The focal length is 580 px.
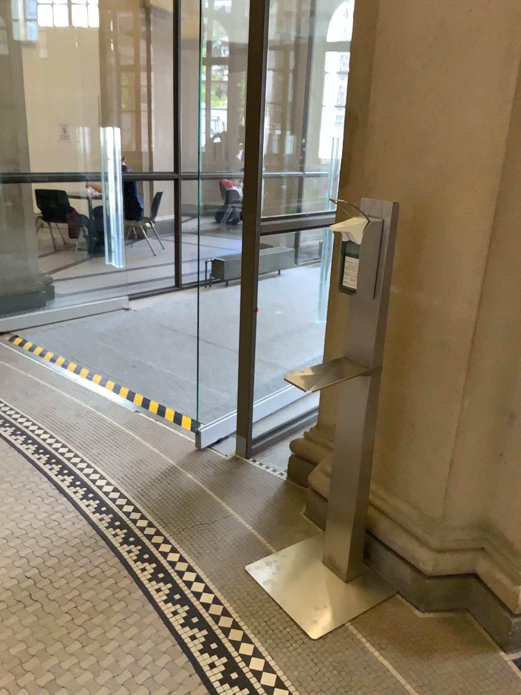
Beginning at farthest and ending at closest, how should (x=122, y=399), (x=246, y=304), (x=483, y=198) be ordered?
(x=122, y=399)
(x=246, y=304)
(x=483, y=198)

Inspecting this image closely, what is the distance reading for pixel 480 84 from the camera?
161 cm

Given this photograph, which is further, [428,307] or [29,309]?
[29,309]

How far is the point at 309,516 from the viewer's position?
245cm

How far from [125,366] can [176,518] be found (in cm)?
174

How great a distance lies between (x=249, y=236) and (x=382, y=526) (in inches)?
51.5

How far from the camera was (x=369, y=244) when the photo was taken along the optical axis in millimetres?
1708

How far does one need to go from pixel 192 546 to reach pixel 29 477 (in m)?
0.90

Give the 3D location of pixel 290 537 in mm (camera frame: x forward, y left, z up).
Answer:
(2324, -115, -767)

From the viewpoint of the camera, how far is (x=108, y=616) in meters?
1.91

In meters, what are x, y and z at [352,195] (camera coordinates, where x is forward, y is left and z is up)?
(2.24, -0.35, 0.58)

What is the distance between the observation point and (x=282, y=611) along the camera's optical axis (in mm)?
1955

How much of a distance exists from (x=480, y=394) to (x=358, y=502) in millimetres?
582

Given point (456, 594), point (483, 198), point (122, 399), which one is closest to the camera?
point (483, 198)

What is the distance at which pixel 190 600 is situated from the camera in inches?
78.3

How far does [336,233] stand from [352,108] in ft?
2.34

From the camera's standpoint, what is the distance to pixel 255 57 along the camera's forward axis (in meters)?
2.34

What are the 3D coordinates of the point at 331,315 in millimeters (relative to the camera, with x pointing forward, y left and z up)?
(2125, -254, 112)

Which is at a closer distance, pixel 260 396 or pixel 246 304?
pixel 246 304

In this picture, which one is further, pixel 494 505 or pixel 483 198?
pixel 494 505

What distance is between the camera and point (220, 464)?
113 inches

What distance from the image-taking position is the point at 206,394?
364 cm

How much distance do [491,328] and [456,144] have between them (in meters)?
0.56
